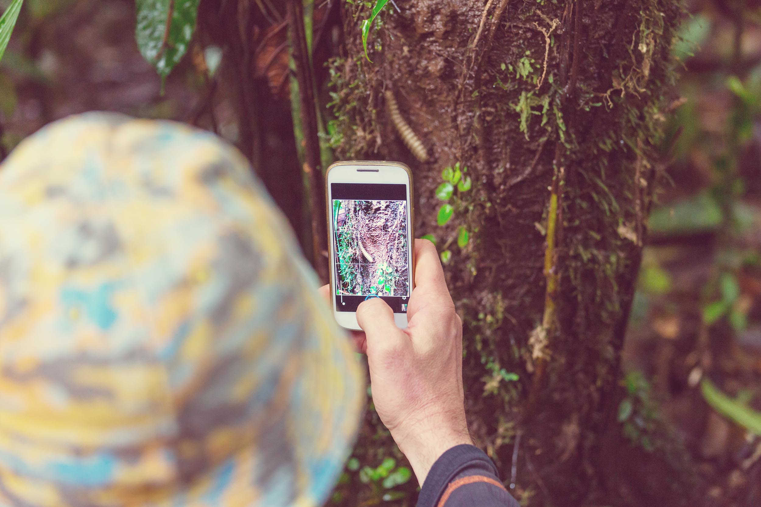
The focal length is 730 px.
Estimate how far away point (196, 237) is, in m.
0.348
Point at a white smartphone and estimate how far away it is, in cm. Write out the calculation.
Pixel: (370, 237)
Opposite edges: (359, 328), (370, 163)
Apparent span = sqrt((370 - 359)**2 + (328 - 163)**2) = 165 px
Physical span ~ 13.5 cm
Distance from the camera = focal length * physical span / apparent span = 730 * 13.5 / 165 = 59.7 cm
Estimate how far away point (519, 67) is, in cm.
57.2
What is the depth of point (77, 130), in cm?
36.4
